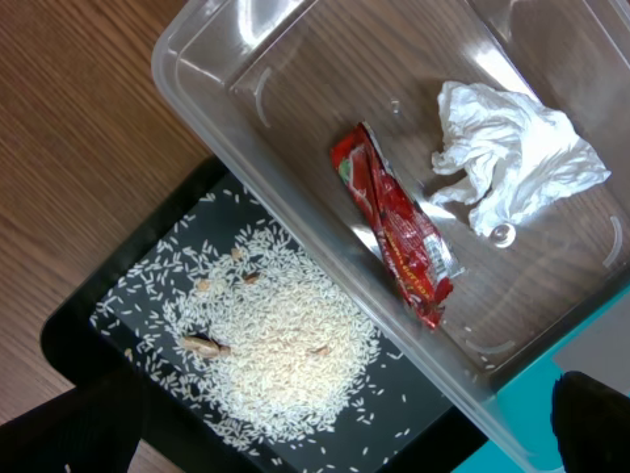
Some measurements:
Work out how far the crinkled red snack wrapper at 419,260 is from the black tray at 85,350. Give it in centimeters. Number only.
24.2
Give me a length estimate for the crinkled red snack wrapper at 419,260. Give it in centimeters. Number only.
13.3
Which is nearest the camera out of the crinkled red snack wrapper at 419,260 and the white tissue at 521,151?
white tissue
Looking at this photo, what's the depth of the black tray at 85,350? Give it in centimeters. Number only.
29.8
